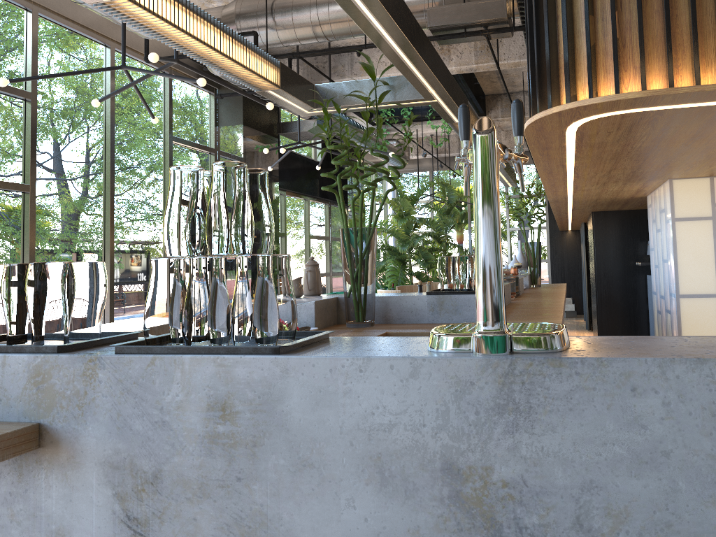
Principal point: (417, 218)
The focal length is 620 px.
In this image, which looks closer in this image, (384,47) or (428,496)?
(428,496)

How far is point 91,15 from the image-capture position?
20.1 ft

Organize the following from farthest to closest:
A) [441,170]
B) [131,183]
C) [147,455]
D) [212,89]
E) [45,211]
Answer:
[441,170] > [212,89] > [131,183] > [45,211] > [147,455]

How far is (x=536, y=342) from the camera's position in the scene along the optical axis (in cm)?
119

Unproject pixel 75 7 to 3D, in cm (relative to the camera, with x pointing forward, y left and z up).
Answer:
(593, 327, 202)

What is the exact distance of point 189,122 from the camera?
7832 mm

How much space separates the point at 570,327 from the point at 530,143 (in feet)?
30.8

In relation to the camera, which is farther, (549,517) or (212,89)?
(212,89)

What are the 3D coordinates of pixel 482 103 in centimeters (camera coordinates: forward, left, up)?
(1113, -117, 206)

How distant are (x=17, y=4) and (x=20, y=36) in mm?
270

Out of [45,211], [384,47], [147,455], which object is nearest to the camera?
[147,455]

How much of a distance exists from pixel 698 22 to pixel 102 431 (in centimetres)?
258

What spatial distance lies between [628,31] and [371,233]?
156 centimetres

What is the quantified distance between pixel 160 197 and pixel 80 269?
604 centimetres

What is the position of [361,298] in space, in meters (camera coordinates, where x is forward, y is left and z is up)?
(3.20, 0.28, -0.41)

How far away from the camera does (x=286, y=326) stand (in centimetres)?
144

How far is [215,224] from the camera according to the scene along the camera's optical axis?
1.35m

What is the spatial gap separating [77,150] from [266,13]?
2269 millimetres

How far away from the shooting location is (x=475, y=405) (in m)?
1.16

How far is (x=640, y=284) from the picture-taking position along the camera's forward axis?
344 inches

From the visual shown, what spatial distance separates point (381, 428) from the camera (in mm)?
1201

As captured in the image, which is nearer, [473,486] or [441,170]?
[473,486]

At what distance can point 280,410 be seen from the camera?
1253mm
